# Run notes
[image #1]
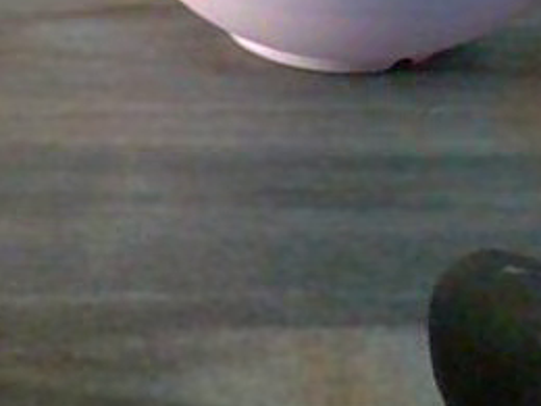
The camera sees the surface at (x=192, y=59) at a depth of 232 millimetres.
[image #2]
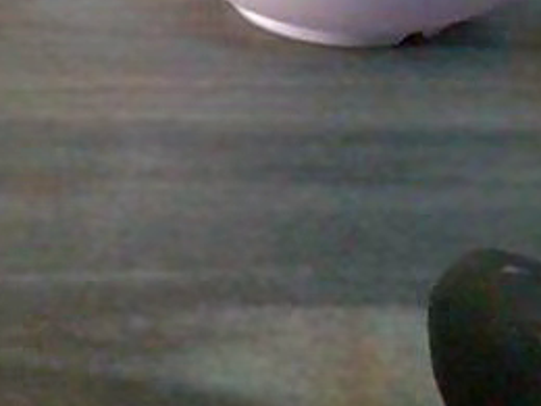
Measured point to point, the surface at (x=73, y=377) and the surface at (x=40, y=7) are 134 millimetres apart.
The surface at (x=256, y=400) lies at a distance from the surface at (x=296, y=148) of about 68 millimetres.
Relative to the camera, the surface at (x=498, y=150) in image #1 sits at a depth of 205 millimetres.
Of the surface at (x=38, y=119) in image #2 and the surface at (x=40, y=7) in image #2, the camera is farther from the surface at (x=40, y=7) in image #2.
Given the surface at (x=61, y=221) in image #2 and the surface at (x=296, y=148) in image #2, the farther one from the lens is the surface at (x=296, y=148) in image #2.
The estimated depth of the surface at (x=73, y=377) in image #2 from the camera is 132 millimetres.
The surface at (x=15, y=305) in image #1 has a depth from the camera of 151 millimetres.
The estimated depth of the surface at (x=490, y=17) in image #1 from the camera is 200 millimetres.
